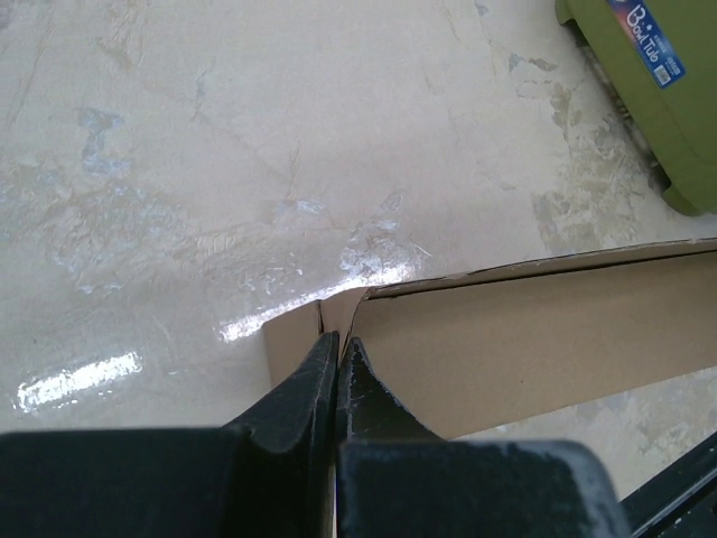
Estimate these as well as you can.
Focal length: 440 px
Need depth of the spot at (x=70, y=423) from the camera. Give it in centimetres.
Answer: Roughly 28.3 centimetres from the viewpoint.
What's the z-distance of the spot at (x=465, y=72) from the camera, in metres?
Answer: I'd say 0.462 metres.
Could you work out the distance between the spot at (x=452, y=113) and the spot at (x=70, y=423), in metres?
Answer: They're about 0.415 metres apart.
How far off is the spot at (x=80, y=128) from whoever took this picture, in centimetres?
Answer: The camera is 32.9 centimetres from the spot at (x=80, y=128).
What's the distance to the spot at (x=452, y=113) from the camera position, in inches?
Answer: 17.4 inches.
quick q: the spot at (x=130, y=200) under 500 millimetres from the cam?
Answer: Yes
